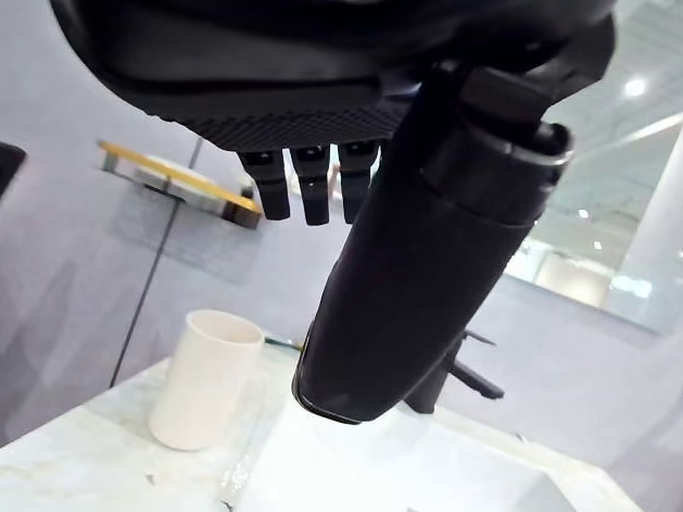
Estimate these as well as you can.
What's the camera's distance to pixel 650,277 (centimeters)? Roughly 63.7cm.
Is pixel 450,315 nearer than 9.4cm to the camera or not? Yes.
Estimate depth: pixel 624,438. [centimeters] Roughly 62.9cm.
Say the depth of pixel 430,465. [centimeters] Roughly 54.2cm.
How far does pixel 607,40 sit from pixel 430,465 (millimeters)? Roughly 644mm.
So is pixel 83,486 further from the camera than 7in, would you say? Yes.
